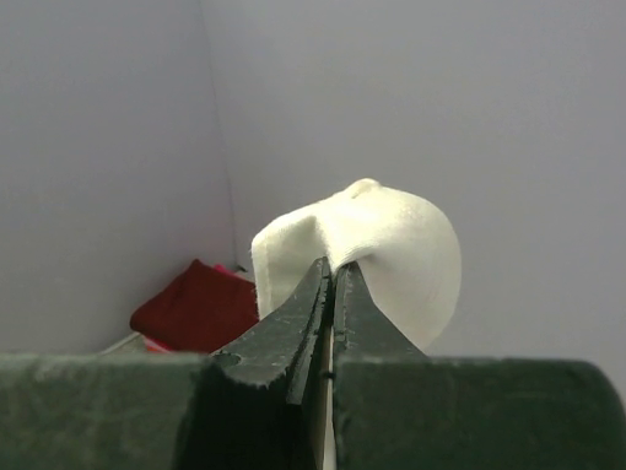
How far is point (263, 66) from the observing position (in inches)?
32.77

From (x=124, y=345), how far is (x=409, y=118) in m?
0.729

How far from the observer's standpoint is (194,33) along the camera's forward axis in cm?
88.5

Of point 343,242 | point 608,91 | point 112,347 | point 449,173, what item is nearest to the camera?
point 343,242

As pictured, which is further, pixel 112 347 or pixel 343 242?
pixel 112 347

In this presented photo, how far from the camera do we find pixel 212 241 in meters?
1.118

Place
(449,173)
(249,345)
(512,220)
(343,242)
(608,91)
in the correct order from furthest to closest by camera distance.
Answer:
(449,173) → (512,220) → (608,91) → (343,242) → (249,345)

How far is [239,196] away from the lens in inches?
42.27

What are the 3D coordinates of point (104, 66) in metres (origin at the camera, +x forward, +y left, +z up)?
(0.801, 0.339, 0.275)

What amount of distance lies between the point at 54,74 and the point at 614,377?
0.898 meters

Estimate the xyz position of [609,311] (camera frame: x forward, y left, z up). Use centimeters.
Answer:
(55.5, -35.6, -9.2)

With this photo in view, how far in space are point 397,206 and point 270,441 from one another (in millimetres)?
118

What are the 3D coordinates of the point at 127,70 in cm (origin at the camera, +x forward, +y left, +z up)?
(82.7, 31.3, 27.8)

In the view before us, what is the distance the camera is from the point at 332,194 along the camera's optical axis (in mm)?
841

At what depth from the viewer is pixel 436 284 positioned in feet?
0.576

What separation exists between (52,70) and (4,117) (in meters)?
0.096

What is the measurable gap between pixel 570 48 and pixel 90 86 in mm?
707

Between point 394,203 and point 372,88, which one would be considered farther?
point 372,88

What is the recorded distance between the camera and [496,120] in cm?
55.9

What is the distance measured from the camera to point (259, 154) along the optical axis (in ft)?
3.122

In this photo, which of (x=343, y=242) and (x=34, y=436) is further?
(x=343, y=242)

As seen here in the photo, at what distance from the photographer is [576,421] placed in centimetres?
3.0

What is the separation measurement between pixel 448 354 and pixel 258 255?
0.706m
